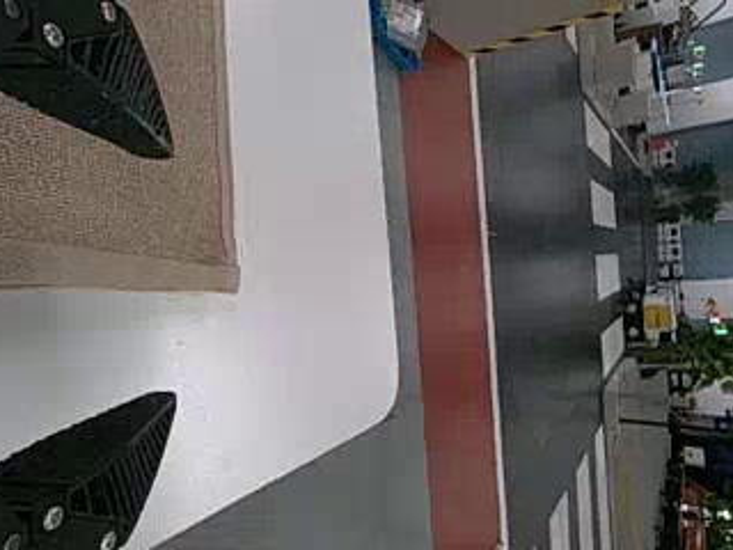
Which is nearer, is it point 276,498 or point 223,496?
point 223,496

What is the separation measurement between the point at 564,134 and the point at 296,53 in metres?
5.21

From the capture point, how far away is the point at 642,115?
7254 mm

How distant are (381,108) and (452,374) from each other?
1298 mm

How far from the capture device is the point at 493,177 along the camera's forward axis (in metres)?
3.12

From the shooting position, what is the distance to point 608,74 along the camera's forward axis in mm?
6136

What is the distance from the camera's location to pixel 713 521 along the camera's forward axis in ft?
32.93

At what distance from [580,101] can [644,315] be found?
3606 millimetres

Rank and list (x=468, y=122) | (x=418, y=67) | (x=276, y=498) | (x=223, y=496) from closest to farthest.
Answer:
(x=223, y=496)
(x=276, y=498)
(x=418, y=67)
(x=468, y=122)

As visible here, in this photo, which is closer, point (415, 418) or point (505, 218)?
point (415, 418)

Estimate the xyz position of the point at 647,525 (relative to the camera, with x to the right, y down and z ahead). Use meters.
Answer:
(4.433, 3.962, 7.788)

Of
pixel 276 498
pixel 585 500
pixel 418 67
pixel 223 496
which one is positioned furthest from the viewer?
pixel 585 500

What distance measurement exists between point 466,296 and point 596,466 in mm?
3852

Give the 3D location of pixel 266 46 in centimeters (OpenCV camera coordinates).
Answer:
(-7.0, -16.1, 35.0)

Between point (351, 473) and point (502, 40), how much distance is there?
7.320 feet

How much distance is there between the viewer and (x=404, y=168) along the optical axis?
84.50 inches

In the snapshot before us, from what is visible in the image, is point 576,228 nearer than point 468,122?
No

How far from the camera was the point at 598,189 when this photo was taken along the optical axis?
652.5cm

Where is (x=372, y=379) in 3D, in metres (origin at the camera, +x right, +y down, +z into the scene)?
(0.005, 0.088, 0.423)

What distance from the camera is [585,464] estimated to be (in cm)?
492.6

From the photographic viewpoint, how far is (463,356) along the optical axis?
2.58 meters

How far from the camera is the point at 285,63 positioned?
36.4cm

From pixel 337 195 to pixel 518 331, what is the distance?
3177 mm
